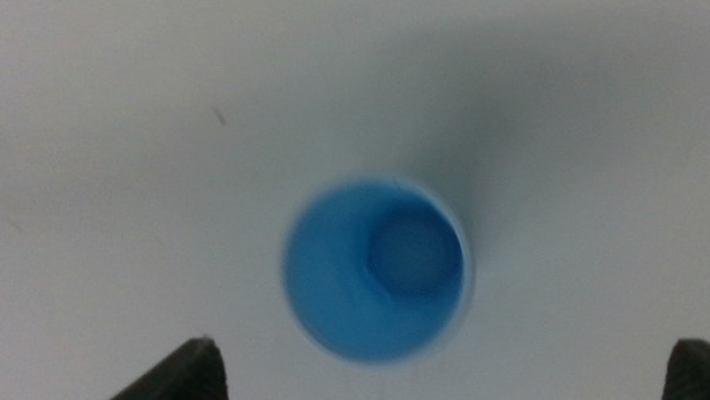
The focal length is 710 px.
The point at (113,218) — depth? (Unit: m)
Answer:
Approximately 0.36 metres
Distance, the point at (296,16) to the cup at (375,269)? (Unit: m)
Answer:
Approximately 0.13 metres
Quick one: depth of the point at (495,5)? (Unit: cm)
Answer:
Approximately 32 centimetres
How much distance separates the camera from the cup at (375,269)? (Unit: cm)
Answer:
Approximately 32 centimetres
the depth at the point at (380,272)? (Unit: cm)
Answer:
Approximately 32 centimetres
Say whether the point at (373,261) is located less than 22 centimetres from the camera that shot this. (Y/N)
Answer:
N
